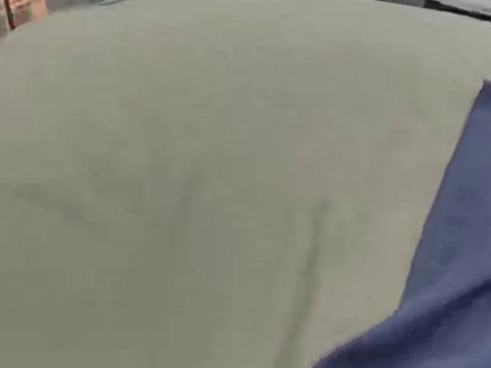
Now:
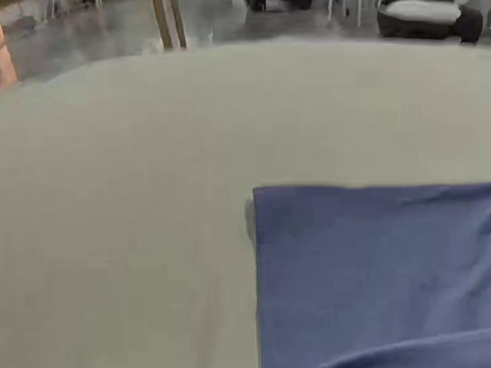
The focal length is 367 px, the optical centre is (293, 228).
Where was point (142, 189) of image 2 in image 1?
[254, 62]
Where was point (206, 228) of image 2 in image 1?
[333, 91]
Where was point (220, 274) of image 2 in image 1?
[360, 121]
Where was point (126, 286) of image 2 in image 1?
[257, 121]
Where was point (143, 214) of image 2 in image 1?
[262, 76]
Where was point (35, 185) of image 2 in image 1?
[125, 56]
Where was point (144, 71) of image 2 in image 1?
out of view
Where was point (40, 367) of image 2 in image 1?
[150, 179]
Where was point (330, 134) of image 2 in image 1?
[428, 54]
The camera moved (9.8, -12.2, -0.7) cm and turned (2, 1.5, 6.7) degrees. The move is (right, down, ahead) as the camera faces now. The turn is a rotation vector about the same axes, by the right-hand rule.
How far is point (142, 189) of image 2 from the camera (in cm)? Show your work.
Match in image 1: (254, 62)
Lens distortion: too large to triangulate
Depth by eye ≈ 39.5 cm
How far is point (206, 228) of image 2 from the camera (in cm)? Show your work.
Match in image 1: (333, 91)
Lens distortion: too large to triangulate
Depth by eye ≈ 34.5 cm
